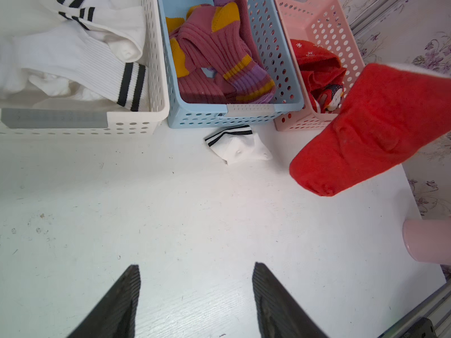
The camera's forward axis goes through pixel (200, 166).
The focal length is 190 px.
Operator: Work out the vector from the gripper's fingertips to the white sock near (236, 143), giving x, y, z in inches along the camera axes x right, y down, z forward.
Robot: (2.4, -3.3, 8.0)
